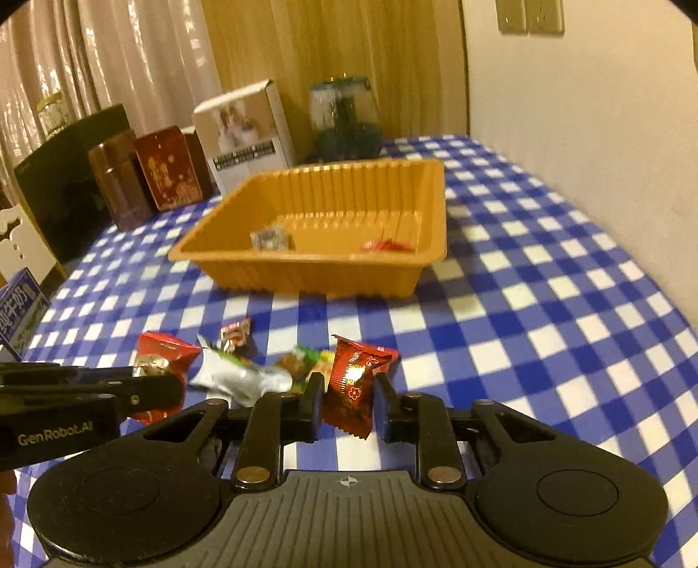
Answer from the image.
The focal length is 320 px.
When the small red candy near (356, 385) and the point at (376, 147) are compared by distance to the camera, the closer is the small red candy near (356, 385).
Judging by eye, the point at (535, 308) is 26.2 centimetres from the camera.
The range from the camera to the point at (289, 216) is 45.9 centimetres.
The point at (607, 198) is at a depth of 30.7 centimetres.
The distance from the camera to the point at (436, 213) is 28.0 centimetres.
Going straight from the point at (262, 197) to the small red candy near (356, 385) covers 38.5 centimetres.
The z-distance from the camera to the point at (262, 197) is 44.7 centimetres.
Looking through the camera, the point at (617, 382) is about 19.0 centimetres away.
